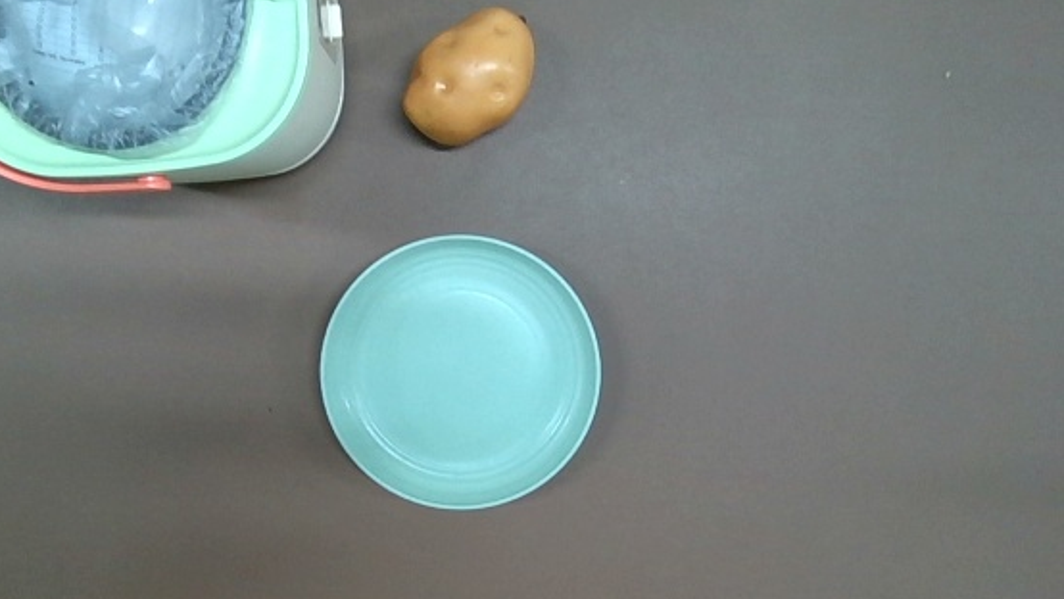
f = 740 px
Question: If this photo were printed as a transparency, would the open cooker appear on the right or left when viewed face-down?
[a] left
[b] right
Answer: [b] right

Question: In this photo, which edge of the potato faces toward the open cooker: left or right?
[a] left
[b] right
Answer: [a] left

